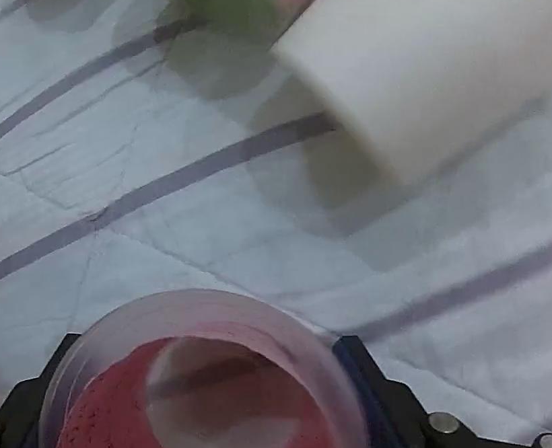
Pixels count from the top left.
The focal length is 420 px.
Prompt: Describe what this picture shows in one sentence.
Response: A pink, round-rimmed cup-like object sits between dark gripper fingers above a pale cloth with dark stripes, with a blurry white object and a bit of something green near the top.

Prompt: In this image, which is closer: point x=204, y=377 or point x=55, y=8? Tell me briefly.
Response: That's point x=204, y=377.

Prompt: Give me the direct distance from the striped quilt at pixel x=151, y=220 to point x=204, y=377. Tell me briefly.
Response: It's about 0.058 metres.

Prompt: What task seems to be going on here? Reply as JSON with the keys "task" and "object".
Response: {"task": "holding or moving a cup-like object over a striped cloth", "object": "pink cup-like object"}

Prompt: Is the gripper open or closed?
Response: Partly open, with its fingers apart

